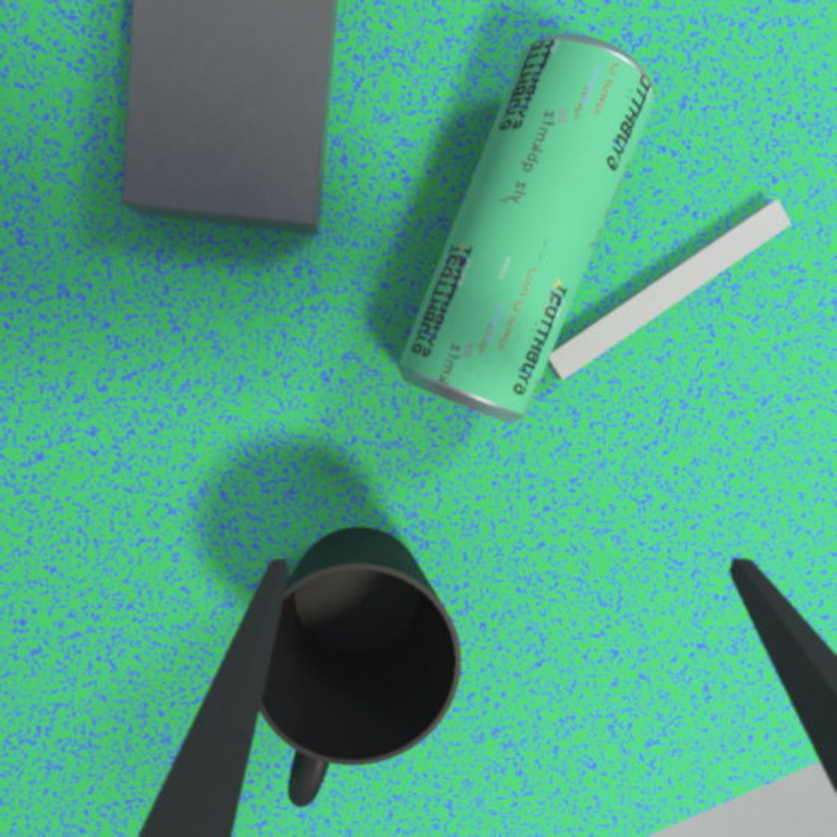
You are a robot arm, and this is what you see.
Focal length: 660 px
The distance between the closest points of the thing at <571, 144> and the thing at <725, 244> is 0.9 cm.
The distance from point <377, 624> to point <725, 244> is 21.9 cm.
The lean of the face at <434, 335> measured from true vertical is 42°.
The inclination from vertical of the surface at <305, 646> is 6°.
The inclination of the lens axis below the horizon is 82°.
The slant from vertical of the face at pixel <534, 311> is 69°.
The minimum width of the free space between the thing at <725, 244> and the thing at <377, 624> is 9.7 cm.
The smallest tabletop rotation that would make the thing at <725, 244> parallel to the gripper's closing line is 34°.
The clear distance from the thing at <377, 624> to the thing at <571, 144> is 6.0 cm.
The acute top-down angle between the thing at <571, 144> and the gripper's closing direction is 68°.
